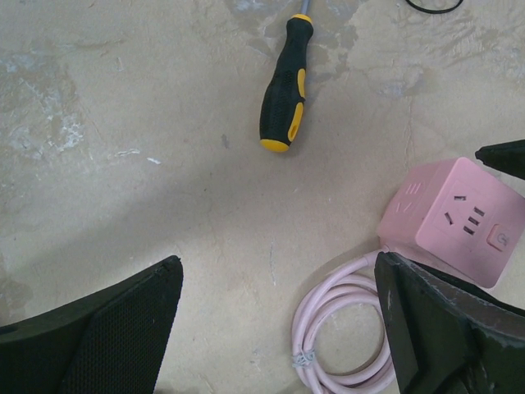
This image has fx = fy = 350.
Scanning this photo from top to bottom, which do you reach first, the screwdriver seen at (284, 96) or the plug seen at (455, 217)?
the screwdriver
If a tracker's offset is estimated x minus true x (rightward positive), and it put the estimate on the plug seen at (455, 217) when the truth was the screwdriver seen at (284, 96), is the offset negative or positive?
positive
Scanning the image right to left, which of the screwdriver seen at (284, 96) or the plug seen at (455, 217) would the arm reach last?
the screwdriver
